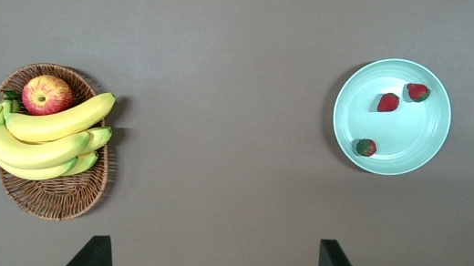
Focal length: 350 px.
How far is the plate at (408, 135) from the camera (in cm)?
58.9
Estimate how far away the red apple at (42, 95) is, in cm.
54.7
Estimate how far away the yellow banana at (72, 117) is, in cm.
53.8
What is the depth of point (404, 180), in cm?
63.2
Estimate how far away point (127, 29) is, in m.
0.622
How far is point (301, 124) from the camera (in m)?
0.628
